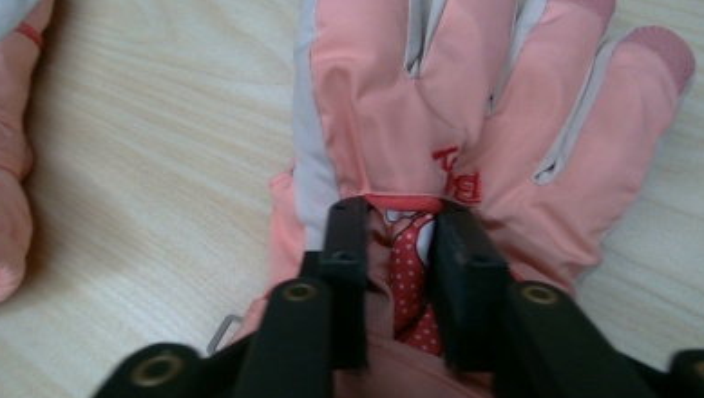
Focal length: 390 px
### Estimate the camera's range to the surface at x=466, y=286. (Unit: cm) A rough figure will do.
7cm

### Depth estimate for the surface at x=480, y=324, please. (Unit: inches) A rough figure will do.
3in

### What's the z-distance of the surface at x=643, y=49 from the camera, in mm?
91mm

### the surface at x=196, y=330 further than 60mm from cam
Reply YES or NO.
YES

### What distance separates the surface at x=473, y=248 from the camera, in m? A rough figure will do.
0.07m

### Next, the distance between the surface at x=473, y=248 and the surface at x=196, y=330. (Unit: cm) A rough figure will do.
10cm

